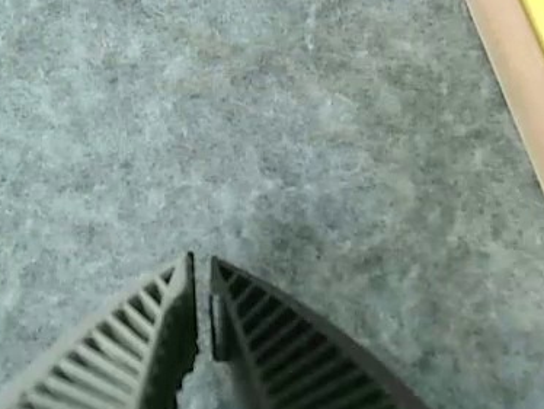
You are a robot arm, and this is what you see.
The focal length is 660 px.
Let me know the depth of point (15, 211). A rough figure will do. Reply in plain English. Seen from the camera, point (15, 211) lies at a depth of 7 in.
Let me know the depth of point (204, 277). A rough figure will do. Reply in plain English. Seen from the camera, point (204, 277) lies at a depth of 7 in.
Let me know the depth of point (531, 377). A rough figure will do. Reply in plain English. Seen from the camera, point (531, 377) lies at a depth of 6 in.
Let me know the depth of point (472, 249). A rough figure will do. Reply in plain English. Seen from the camera, point (472, 249) lies at a depth of 7 in.
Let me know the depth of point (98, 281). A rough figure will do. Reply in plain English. Seen from the camera, point (98, 281) lies at a depth of 7 in.
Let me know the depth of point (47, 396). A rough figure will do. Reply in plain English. Seen from the camera, point (47, 396) lies at a depth of 4 in.
